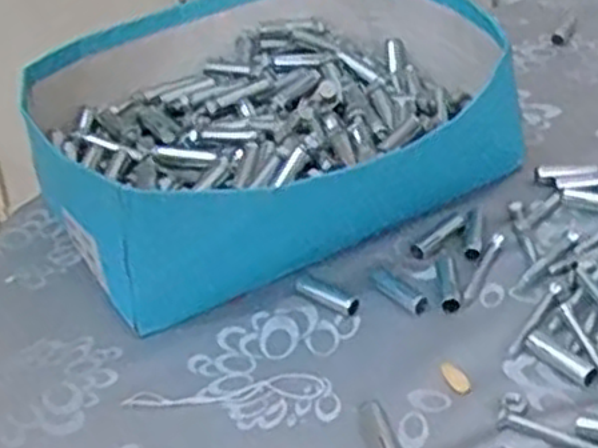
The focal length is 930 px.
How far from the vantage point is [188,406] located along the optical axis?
483 millimetres

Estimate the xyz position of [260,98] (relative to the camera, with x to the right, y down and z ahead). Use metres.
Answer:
(-0.026, -0.087, 0.640)

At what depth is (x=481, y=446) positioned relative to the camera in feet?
1.413

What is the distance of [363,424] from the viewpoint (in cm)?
45.3

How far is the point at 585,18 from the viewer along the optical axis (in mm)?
778

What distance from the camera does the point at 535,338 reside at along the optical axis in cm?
48.2

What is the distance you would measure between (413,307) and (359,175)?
81 millimetres

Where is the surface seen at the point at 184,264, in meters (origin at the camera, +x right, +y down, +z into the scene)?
(-0.062, 0.022, 0.511)

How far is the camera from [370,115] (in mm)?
605

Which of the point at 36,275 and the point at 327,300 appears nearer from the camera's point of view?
the point at 327,300

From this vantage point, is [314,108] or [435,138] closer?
[435,138]

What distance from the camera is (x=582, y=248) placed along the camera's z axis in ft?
1.755

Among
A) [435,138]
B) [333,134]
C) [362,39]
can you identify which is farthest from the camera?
[362,39]

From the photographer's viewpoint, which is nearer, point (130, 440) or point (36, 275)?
point (130, 440)

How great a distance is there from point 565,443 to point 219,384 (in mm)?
179

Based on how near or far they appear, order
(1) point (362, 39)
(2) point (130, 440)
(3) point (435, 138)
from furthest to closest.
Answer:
(1) point (362, 39) > (3) point (435, 138) > (2) point (130, 440)

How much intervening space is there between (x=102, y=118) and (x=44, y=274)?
0.403ft

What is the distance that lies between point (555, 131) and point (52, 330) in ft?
1.197

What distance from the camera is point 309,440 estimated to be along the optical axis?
17.82 inches

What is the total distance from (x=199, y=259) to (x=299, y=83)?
18.8cm

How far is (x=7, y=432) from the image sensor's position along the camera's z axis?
483 mm

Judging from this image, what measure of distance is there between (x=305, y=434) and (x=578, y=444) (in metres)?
0.131

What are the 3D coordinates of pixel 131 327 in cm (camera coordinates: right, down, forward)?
(-9.4, 5.9, 52.7)
